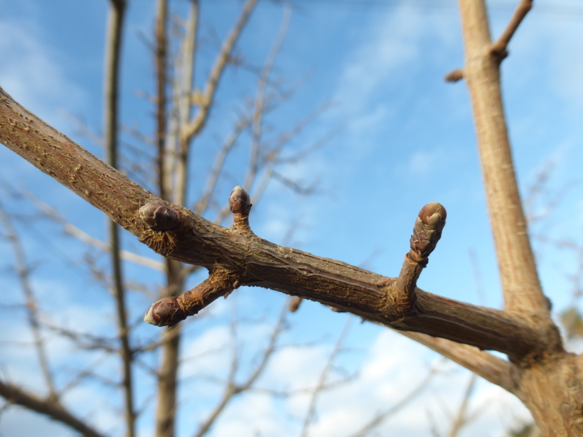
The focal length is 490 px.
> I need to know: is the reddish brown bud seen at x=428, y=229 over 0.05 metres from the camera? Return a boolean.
true
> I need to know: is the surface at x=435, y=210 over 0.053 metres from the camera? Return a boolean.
true
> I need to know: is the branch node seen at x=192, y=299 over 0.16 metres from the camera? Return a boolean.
false
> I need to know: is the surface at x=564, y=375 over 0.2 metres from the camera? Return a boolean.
false
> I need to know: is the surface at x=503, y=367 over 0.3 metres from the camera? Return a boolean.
false
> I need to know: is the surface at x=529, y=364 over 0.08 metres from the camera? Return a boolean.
true
